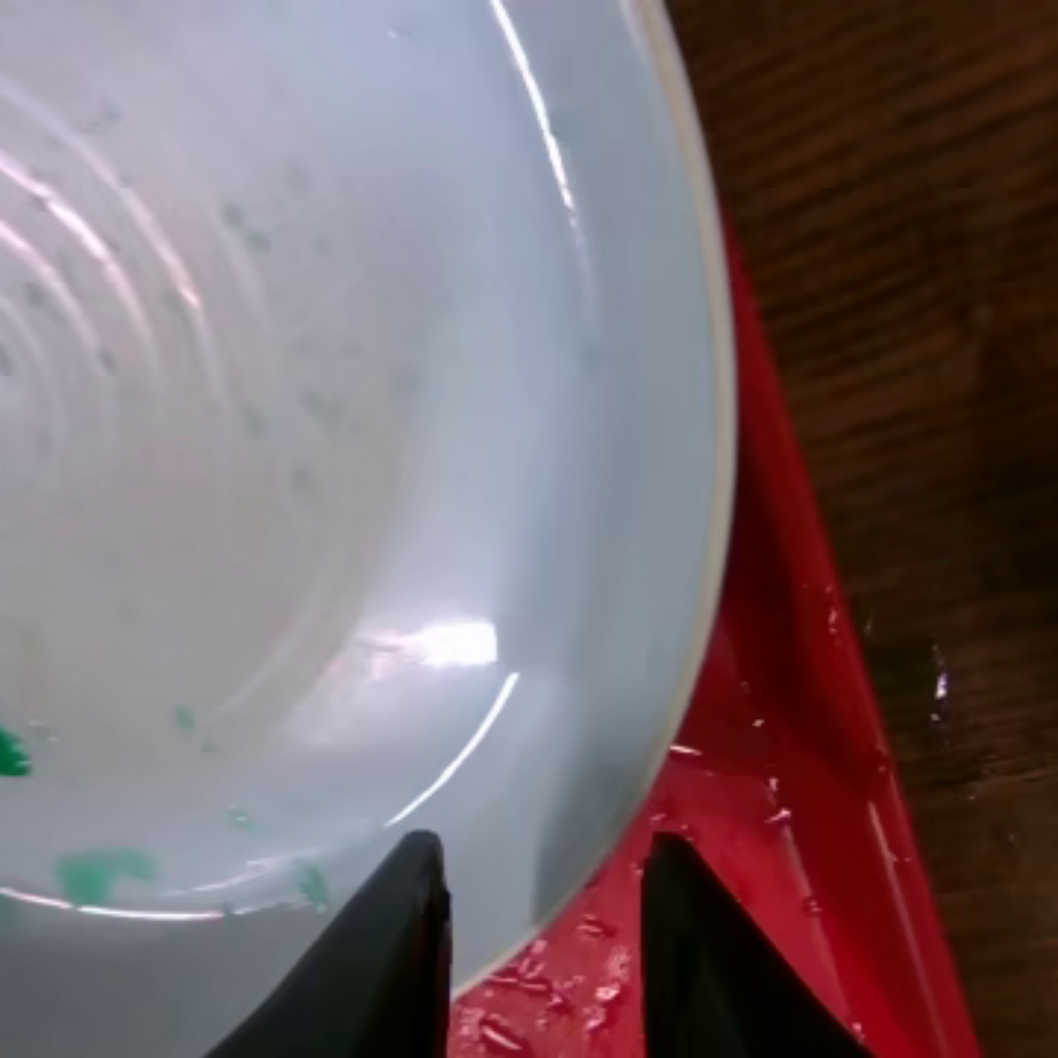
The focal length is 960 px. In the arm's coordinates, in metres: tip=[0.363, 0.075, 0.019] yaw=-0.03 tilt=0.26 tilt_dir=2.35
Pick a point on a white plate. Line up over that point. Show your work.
White plate: at (221, 280)
Spot straight below the gripper: (575, 777)
Gap right in the picture ≈ -0.043 m
Gap up in the picture ≈ 0.058 m
Picture right, in the arm's axes = (cos(yaw), sin(yaw)) = (cos(-0.03), sin(-0.03)) = (1.000, -0.030)
Picture up, in the arm's axes = (-sin(yaw), cos(yaw)) = (0.030, 1.000)
Move = gap right × picture right + gap up × picture up = -0.043 × (1.000, -0.030) + 0.058 × (0.030, 1.000) = (-0.041, 0.059) m
Target = tip + move = (0.363, 0.075) + (-0.041, 0.059) = (0.322, 0.134) m
Length of the move = √((-0.041)² + 0.059²) = 0.072 m
Lined up before the move (within 0.02 m)? 0.072 ≥ 0.02, so no
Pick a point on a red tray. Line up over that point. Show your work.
Red tray: at (777, 783)
Spot straight below the gripper: (575, 777)
Gap right in the picture ≈ 0.023 m
Gap up in the picture ≈ -0.003 m
Picture right, in the arm's axes = (cos(yaw), sin(yaw)) = (cos(-0.03), sin(-0.03)) = (1.000, -0.030)
Picture up, in the arm's axes = (-sin(yaw), cos(yaw)) = (0.030, 1.000)
Move = gap right × picture right + gap up × picture up = 0.023 × (1.000, -0.030) + (-0.003) × (0.030, 1.000) = (0.023, -0.004) m
Target = tip + move = (0.363, 0.075) + (0.023, -0.004) = (0.386, 0.071) m
Length of the move = √(0.023² + (-0.004)²) = 0.023 m
Lined up before the move (within 0.02 m)? 0.023 ≥ 0.02, so no
